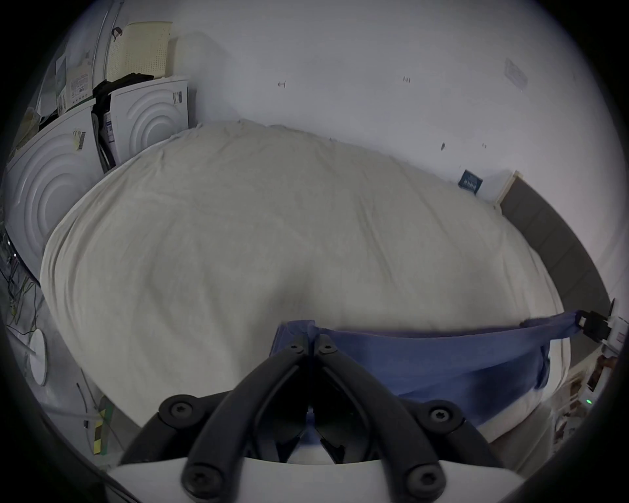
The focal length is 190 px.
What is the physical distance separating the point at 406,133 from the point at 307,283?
1.06 m

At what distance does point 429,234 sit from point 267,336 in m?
0.40

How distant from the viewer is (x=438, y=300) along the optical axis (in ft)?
0.86

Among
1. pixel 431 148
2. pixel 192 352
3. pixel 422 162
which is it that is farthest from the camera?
pixel 422 162

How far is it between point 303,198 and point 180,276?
10.59 inches

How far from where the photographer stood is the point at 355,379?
62 millimetres

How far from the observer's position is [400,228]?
0.37 meters

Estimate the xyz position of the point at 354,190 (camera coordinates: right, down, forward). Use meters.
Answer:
(0.097, -0.152, 0.438)

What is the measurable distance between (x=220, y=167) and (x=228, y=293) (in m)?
0.37

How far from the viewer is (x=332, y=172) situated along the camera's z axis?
1.614ft

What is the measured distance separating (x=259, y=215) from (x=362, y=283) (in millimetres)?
207

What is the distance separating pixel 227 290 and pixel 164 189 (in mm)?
326

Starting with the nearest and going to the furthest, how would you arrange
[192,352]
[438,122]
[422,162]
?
1. [192,352]
2. [438,122]
3. [422,162]

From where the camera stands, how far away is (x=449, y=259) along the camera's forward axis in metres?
0.34

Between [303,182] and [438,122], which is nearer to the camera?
[303,182]

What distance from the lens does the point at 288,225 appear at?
311mm

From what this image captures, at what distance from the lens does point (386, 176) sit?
577mm

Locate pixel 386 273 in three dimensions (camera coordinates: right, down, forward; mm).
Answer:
(113, 33, 280)

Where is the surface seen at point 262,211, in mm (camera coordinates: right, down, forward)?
(-95, -74, 324)

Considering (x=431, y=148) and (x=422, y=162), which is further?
(x=422, y=162)

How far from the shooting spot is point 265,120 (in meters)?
0.92

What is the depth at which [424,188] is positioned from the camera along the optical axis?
0.61 metres

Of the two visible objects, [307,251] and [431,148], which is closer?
[307,251]
